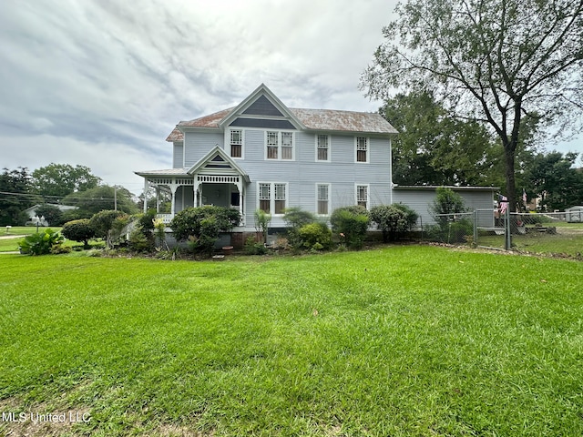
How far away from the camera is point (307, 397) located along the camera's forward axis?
1926 millimetres

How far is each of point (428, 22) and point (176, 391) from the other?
19.6 metres

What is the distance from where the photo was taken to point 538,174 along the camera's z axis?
114 ft

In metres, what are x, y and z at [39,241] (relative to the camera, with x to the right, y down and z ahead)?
(-11.91, 1.10, 11.09)

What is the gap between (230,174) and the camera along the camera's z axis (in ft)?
39.9

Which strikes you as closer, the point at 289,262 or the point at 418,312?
the point at 418,312

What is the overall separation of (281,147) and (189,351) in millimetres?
12685

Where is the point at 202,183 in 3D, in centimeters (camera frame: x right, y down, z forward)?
(-487, -192, 1286)

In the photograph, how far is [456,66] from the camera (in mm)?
13992

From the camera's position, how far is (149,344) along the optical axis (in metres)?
2.70

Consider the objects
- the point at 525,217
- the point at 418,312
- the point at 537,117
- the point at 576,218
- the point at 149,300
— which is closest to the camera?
the point at 418,312

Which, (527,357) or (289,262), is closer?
(527,357)

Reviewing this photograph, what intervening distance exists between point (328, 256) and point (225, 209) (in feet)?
16.9

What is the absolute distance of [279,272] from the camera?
6.56m

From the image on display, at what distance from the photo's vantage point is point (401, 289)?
4547 millimetres

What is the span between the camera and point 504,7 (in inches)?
474

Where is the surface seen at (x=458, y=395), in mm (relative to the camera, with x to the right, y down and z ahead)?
(1358, 1439, 1905)

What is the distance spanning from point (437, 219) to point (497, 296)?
29.4 feet

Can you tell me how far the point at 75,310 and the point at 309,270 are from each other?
4.89 m

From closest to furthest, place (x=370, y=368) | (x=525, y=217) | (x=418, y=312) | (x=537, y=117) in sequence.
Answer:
(x=370, y=368), (x=418, y=312), (x=525, y=217), (x=537, y=117)

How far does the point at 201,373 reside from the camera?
2.20m

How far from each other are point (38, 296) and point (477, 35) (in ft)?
66.7
